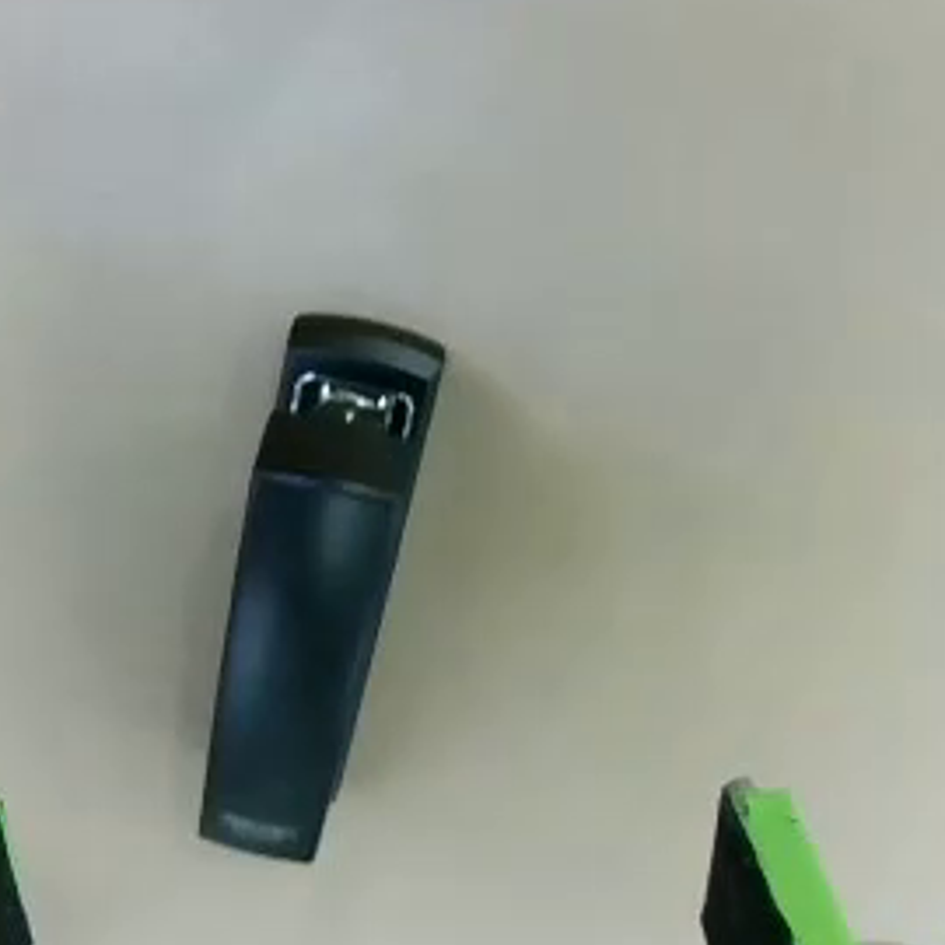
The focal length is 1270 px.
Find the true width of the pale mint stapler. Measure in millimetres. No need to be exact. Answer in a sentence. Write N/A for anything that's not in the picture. N/A
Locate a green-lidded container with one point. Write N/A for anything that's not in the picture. N/A
